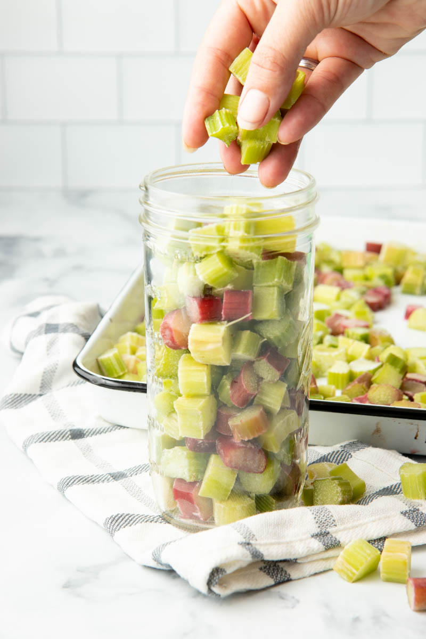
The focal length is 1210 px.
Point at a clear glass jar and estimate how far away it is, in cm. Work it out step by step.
Position in the image: (227, 340)
Edges: (224, 521), (227, 173)
Size in the image = sqrt((227 - 224)**2 + (521 - 173)**2) = 348 px
True size ~ 18.8 cm
Depth = focal length * true size / size in the image = 1210 * 18.8 / 348 = 65.4 cm
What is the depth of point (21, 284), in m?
1.132
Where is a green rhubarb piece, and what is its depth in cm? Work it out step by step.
Position in the image: (183, 463)
Edges: (161, 459), (205, 467)
Size in the image = sqrt((205 - 161)**2 + (467 - 459)**2) = 45 px
True size ~ 2.5 cm
Depth = focal length * true size / size in the image = 1210 * 2.5 / 45 = 67.2 cm
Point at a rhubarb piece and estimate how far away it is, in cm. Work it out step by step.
Position in the image: (240, 455)
Edges: (215, 443), (265, 465)
Size in the image = sqrt((265 - 215)**2 + (465 - 443)**2) = 55 px
True size ~ 2.9 cm
Depth = focal length * true size / size in the image = 1210 * 2.9 / 55 = 63.8 cm
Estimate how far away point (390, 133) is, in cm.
146.1
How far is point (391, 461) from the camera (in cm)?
75.8
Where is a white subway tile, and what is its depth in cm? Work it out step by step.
Position in the image: (60, 87)
Edges: (6, 86), (115, 89)
Size in the image = sqrt((115 - 6)**2 + (89 - 86)**2) = 109 px
True size ~ 12.9 cm
Depth = focal length * true size / size in the image = 1210 * 12.9 / 109 = 143.2 cm
